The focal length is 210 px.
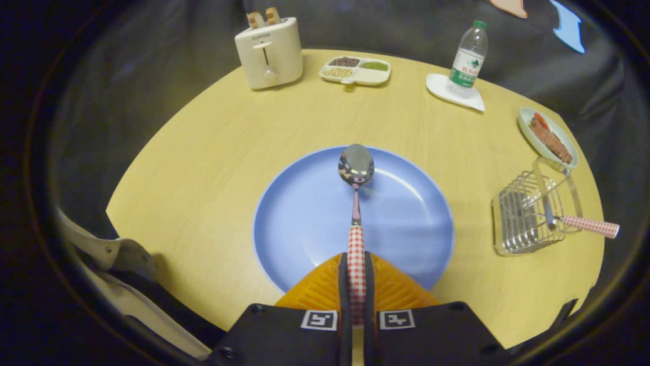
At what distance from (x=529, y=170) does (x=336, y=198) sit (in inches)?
13.95

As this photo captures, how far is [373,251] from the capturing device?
0.671 ft

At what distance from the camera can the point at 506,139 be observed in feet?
0.89

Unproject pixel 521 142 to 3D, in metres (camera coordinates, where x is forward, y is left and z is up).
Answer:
(0.262, -0.391, 0.091)

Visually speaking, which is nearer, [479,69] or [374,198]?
[374,198]

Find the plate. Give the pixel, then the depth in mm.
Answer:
(304,217), 234 mm

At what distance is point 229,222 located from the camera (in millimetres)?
247

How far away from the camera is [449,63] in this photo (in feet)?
1.49

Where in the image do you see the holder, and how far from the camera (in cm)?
(523, 221), 13.8 cm

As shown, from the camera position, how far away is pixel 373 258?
12.8 centimetres

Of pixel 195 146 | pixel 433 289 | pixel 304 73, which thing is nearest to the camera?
pixel 433 289

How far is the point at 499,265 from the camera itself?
0.17 m

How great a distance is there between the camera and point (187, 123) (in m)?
0.39

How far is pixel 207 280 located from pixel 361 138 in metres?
0.33

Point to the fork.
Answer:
(586, 225)

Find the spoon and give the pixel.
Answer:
[356,192]

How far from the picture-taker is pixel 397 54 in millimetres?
513

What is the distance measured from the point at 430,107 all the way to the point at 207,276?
49.0 cm

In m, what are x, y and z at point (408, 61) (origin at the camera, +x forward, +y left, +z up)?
(0.461, -0.227, 0.409)

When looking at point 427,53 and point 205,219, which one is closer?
point 205,219

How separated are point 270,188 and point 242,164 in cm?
9.6
